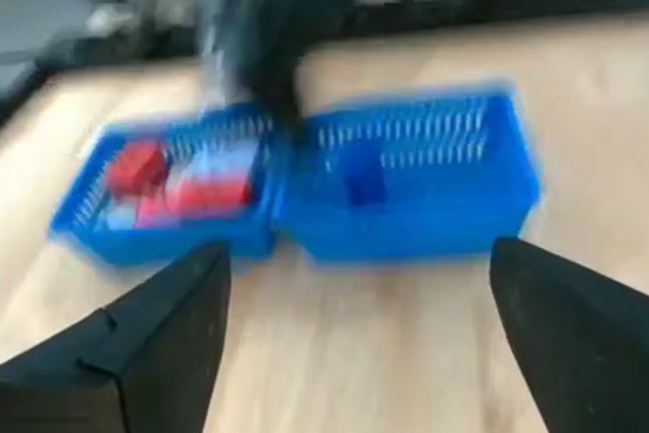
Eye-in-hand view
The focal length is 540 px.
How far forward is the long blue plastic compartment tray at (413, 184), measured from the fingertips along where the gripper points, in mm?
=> About 266 mm
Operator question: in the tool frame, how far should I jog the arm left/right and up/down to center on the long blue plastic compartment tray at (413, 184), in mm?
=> 64 mm right, 92 mm down
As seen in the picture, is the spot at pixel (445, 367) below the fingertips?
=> Yes
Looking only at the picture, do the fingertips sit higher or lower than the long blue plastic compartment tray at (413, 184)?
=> Lower
